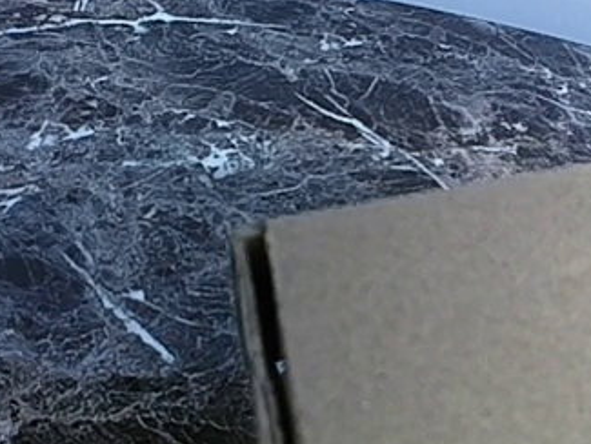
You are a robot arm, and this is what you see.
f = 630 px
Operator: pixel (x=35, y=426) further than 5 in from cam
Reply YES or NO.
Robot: YES
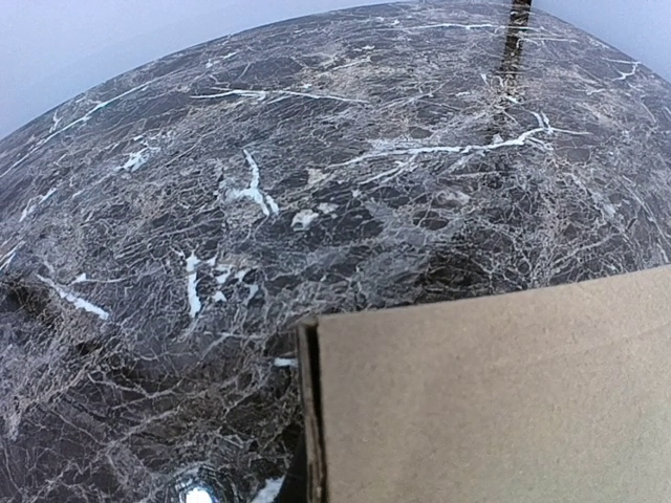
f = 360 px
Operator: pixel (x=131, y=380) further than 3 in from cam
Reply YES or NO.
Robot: YES
